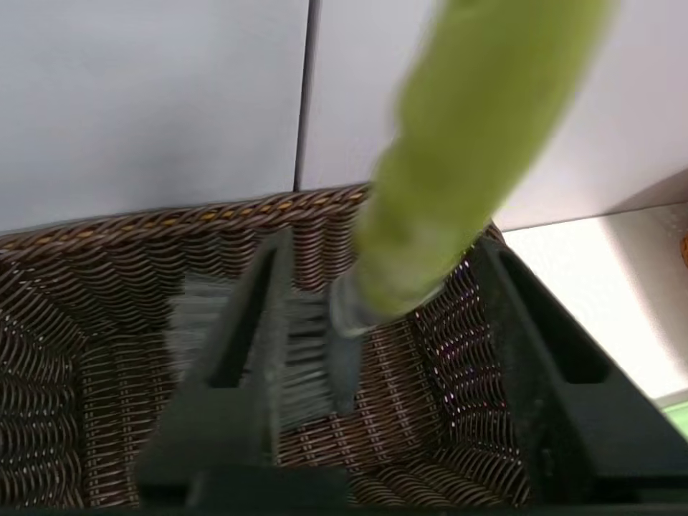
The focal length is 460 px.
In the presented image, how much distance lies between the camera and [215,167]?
0.745 ft

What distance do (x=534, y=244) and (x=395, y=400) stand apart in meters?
0.190

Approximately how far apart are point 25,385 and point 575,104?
341mm

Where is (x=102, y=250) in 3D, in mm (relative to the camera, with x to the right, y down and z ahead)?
(-126, -4, 240)

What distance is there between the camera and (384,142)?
0.244 meters

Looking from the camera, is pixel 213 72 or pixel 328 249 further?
pixel 328 249

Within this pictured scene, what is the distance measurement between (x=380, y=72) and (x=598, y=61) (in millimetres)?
114

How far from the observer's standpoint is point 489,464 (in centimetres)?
26.3

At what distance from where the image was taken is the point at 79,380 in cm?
29.4

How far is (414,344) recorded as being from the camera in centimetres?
33.8

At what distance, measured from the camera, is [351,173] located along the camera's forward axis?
0.857 ft

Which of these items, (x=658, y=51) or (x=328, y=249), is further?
(x=328, y=249)

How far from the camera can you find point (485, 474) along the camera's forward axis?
25.9 cm

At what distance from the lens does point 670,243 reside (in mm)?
423

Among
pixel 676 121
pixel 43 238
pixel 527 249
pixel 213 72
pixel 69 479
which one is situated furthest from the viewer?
pixel 527 249

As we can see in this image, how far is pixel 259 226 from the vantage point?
26.0cm

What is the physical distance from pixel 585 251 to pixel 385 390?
8.87 inches

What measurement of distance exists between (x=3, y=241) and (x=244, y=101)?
0.467 feet

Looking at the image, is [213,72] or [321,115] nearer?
[213,72]

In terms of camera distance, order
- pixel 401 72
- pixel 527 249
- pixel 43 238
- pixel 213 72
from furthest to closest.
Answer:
pixel 527 249 > pixel 43 238 > pixel 401 72 > pixel 213 72

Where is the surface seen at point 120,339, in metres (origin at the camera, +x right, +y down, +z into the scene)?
(-0.150, 0.055, 0.309)

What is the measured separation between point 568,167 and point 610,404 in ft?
0.910

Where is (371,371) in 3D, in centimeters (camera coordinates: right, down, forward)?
(2.0, 8.0, 32.5)
